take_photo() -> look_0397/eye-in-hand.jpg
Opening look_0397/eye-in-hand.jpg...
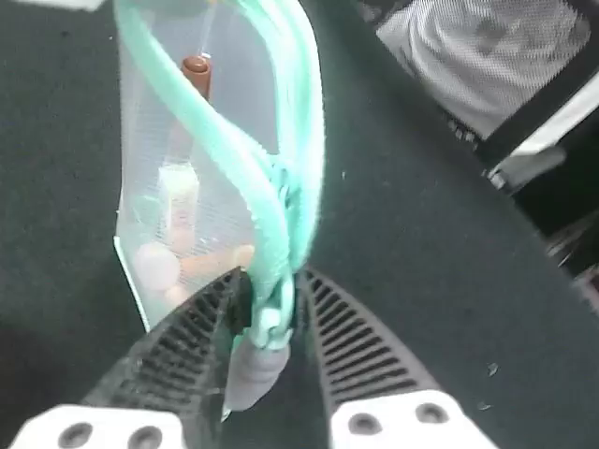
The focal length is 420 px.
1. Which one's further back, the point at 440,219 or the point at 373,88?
the point at 373,88
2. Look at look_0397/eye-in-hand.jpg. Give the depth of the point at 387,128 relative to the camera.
Looks like 450 mm.
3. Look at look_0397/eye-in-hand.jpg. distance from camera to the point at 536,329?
Approximately 382 mm.
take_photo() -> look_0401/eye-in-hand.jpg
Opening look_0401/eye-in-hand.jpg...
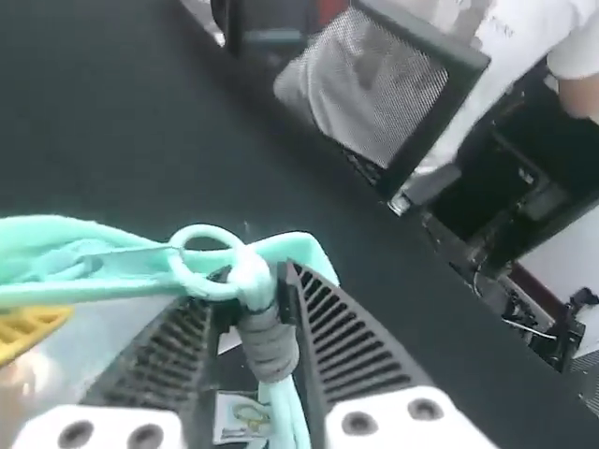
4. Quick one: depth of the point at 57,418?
Depth: 73 mm.
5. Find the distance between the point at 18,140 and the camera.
Approximately 373 mm.
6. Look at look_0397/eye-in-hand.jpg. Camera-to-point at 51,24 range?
Maybe 367 mm.
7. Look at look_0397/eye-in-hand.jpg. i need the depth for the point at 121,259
Close to 285 mm.
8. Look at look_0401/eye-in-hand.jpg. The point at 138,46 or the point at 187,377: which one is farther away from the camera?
Farther: the point at 138,46
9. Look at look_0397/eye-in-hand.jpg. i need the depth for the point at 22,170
296 mm, roughly.
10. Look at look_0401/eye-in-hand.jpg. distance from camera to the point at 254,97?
Roughly 544 mm.
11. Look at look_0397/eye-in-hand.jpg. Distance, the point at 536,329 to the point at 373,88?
Roughly 293 mm in a straight line.
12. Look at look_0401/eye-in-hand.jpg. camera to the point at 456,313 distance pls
It's about 440 mm away.
